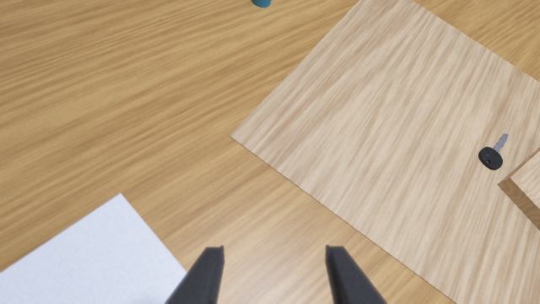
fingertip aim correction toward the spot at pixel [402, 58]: Right 5.1 inches / up 0.9 inches.
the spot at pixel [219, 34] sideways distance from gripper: Left 1.9 inches.
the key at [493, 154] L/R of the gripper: Right.
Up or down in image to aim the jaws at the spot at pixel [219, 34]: Up.
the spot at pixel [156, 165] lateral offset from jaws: Left 3.2 inches.
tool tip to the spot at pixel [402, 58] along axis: 11.5 inches.
